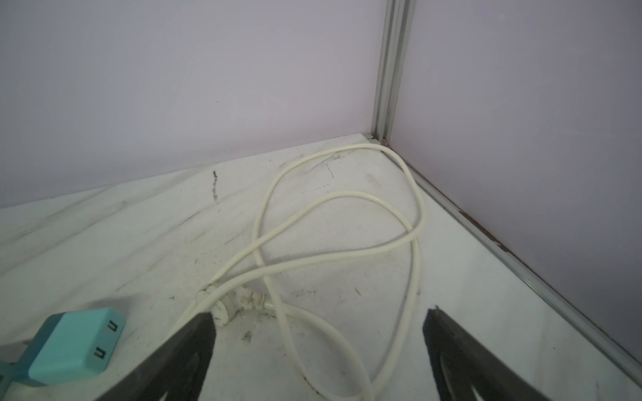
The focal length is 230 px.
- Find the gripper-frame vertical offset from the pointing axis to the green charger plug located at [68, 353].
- 8.1 cm down
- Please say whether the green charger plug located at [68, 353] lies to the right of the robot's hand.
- no
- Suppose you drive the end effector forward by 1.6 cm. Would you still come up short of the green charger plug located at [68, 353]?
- yes
